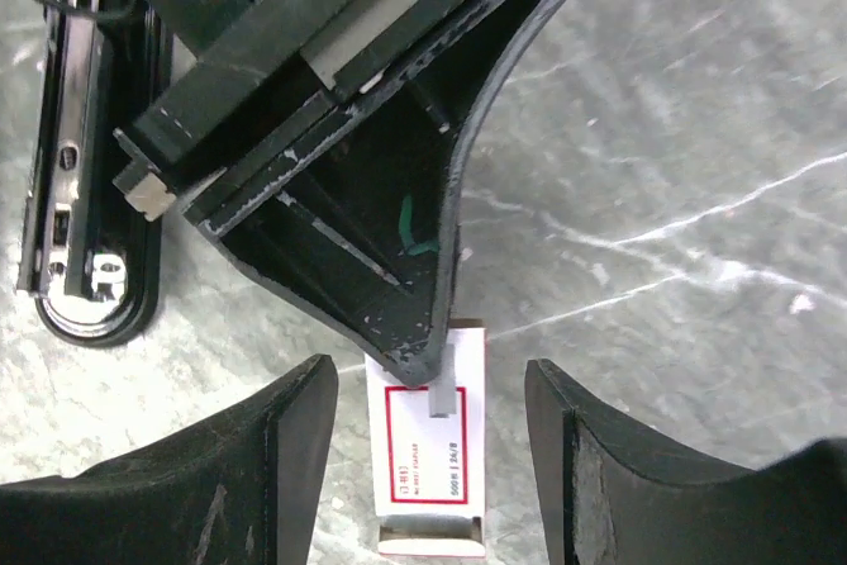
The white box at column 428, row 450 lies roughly 4.7 centimetres from the fingertips.
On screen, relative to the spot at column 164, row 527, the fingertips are higher.
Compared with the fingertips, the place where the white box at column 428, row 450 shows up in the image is lower.
